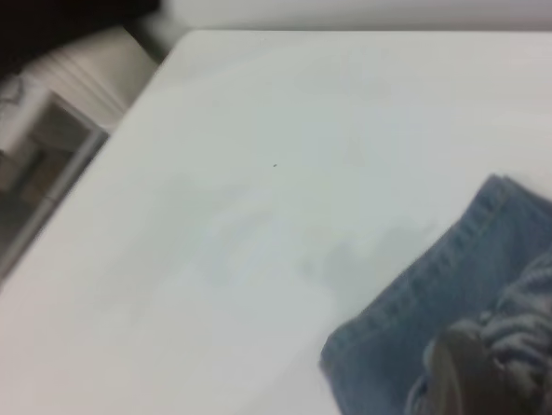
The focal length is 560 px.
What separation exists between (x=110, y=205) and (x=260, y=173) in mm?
257

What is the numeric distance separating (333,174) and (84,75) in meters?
0.592

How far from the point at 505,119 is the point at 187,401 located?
1.144ft

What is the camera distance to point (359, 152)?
526mm

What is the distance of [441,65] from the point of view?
0.522 metres

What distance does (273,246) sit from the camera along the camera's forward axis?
1.719ft

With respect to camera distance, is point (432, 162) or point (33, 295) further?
point (33, 295)

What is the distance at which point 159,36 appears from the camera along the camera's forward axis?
37.67 inches

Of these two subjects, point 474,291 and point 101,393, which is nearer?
point 474,291

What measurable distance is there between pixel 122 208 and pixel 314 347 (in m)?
0.383

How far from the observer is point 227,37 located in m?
0.798

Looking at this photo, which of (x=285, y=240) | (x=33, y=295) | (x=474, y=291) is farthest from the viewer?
(x=33, y=295)

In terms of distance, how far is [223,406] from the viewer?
0.458 m

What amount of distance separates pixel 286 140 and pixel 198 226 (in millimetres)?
132

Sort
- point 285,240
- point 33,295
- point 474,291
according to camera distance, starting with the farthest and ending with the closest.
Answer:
point 33,295, point 285,240, point 474,291

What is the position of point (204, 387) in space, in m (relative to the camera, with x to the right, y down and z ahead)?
(-0.061, 0.154, 0.482)

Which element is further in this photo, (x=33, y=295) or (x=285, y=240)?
(x=33, y=295)

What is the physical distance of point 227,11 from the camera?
775 millimetres

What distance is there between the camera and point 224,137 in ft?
2.203

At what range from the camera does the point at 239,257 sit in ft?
1.782

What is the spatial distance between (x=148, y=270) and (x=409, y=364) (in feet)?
1.108

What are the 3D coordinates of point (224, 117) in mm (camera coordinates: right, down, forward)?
(-63, -111, 696)

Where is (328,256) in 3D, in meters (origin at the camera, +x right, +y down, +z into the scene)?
(0.044, 0.042, 0.479)
